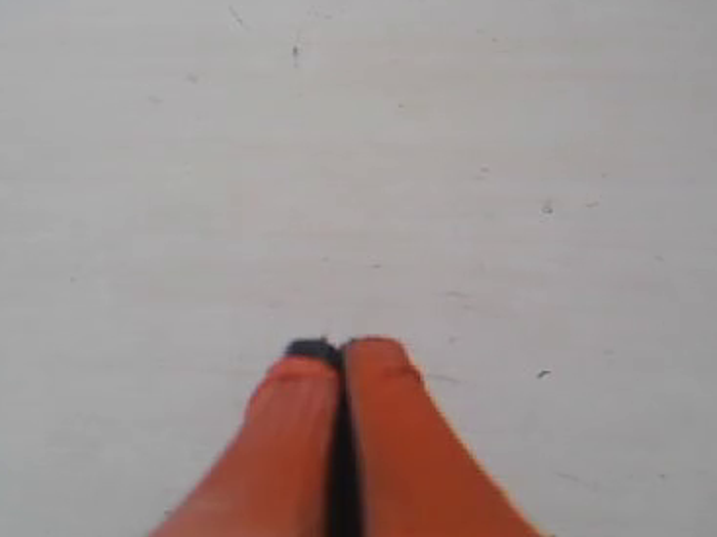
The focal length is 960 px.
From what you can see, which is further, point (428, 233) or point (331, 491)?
point (428, 233)

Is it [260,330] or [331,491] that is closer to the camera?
[331,491]

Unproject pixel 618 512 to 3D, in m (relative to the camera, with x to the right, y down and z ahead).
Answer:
(0.078, 0.072, 0.303)

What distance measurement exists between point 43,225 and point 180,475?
0.151 meters

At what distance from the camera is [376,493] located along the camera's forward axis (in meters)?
0.086

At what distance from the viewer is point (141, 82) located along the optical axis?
50.0 cm

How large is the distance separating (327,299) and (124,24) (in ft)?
0.873

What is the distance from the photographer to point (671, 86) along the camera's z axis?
1.545ft

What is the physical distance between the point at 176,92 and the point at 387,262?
17.3 centimetres

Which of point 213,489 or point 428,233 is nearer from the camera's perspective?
point 213,489

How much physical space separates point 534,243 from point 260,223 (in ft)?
0.377

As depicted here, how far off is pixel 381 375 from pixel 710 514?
22.8 centimetres

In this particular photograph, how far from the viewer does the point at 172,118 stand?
474 mm

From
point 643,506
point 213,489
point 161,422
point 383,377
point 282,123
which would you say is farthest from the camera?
point 282,123

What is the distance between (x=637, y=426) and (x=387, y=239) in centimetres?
12.5

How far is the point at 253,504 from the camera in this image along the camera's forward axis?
3.22 inches

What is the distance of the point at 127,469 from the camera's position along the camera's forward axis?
1.061ft

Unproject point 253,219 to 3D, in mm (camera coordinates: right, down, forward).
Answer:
(-45, -21, 413)

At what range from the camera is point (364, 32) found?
1.734 feet

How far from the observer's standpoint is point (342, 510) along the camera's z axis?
0.105 meters

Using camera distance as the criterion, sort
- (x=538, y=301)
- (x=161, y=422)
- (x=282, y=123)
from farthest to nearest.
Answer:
(x=282, y=123) > (x=538, y=301) > (x=161, y=422)

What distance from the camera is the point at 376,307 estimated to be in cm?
37.1

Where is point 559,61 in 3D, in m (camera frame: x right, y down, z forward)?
(0.105, -0.108, 0.495)
